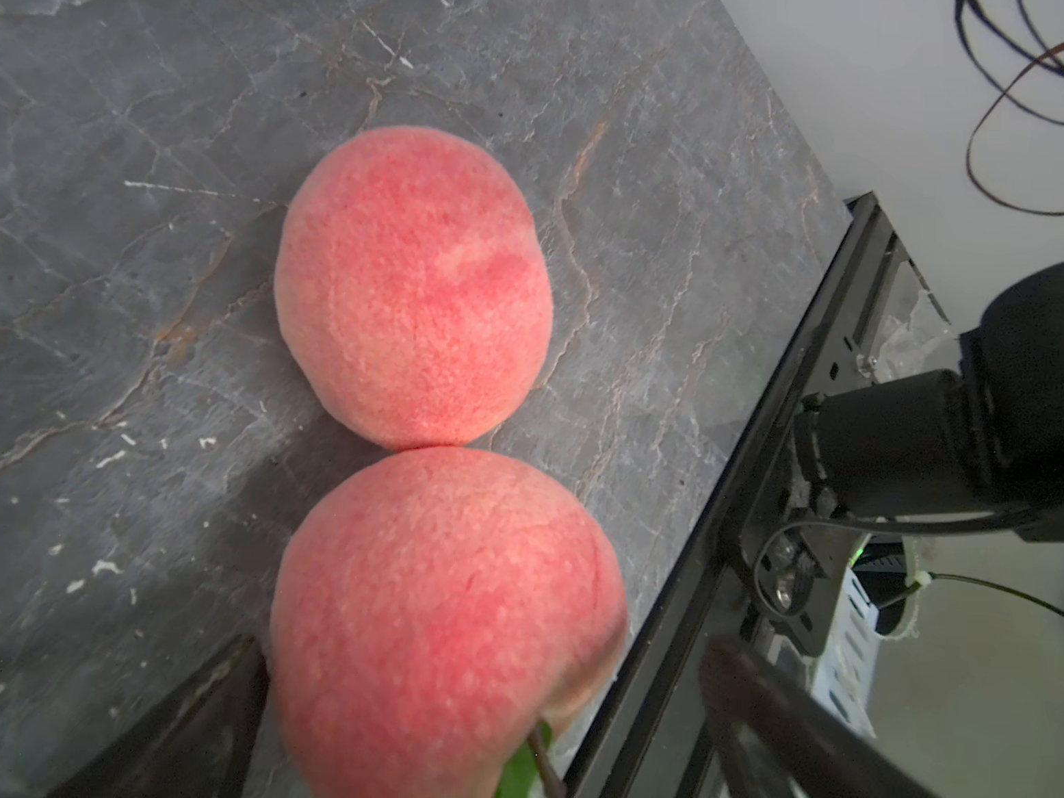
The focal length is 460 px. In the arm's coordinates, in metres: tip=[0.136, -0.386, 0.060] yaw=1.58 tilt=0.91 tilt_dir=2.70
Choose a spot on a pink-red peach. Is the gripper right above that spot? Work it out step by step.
Pink-red peach: pixel (451, 602)
Going straight down, the gripper lands at: (481, 652)
Offset right in the image ≈ -0.014 m
Offset up in the image ≈ 0.010 m
Image right, in the arm's axes = (cos(yaw), sin(yaw)) = (cos(1.58), sin(1.58)) = (-0.009, 1.000)
Image up, in the arm's axes = (-sin(yaw), cos(yaw)) = (-1.000, -0.009)
Move = offset right × image right + offset up × image up = -0.014 × (-0.009, 1.000) + 0.010 × (-1.000, -0.009) = (-0.010, -0.014) m
Goal = tip + move = (0.136, -0.386) + (-0.010, -0.014) = (0.126, -0.400) m
Distance to move = √((-0.010)² + (-0.014)²) = 0.017 m
Lined up (within 0.02 m)? 0.017 < 0.02, so yes
